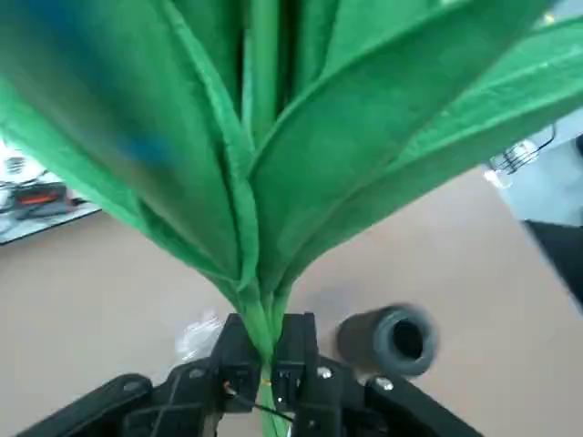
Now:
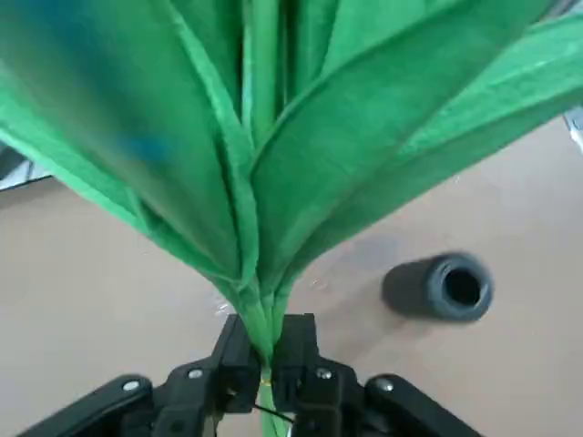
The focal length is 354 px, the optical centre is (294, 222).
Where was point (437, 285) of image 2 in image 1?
[384, 337]
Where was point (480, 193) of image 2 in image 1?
[422, 239]
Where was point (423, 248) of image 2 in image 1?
[372, 297]
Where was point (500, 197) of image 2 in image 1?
[440, 242]
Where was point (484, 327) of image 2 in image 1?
[437, 371]
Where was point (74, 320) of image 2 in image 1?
out of view
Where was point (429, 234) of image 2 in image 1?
[377, 282]
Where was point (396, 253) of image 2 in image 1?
[347, 303]
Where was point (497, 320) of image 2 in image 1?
[449, 363]
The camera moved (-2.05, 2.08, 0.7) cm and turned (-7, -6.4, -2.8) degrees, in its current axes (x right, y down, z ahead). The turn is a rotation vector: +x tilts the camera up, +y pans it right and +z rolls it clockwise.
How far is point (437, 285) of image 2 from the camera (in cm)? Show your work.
Match in image 1: (384, 337)
Lens distortion: small
Without the rotation = (384, 337) rotated by (7, 6.4, 2.8) degrees = (419, 299)
Parallax in x = 419 - 437 = -18 px
Pixels from centre = 419 - 294 = 125 px
Depth = (focal length * move right - pixels from centre * move ahead) / parallax = (354 * (-2.05) - 125 * 0.7) / (-18) = (-725.7 - 87.5) / (-18) = -813.2 / (-18) = 45.2 cm
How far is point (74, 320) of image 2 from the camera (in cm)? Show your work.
Match in image 1: out of view, so can't triangulate
Estimated depth: about 58.6 cm
